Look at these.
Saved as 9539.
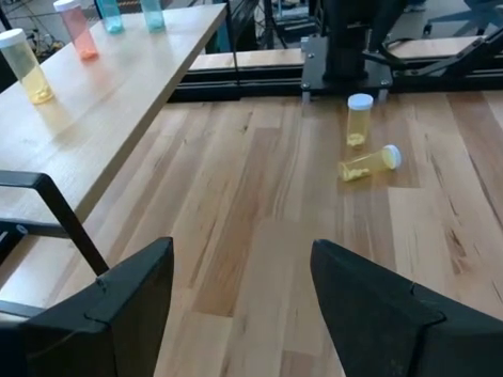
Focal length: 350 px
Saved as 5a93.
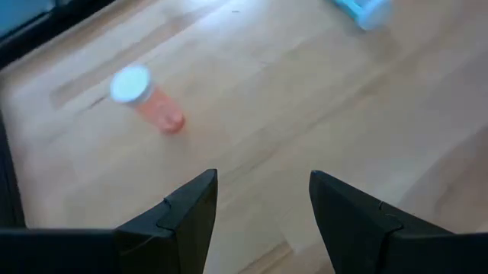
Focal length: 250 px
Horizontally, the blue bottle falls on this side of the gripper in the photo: right
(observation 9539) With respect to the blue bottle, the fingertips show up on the right side of the frame.
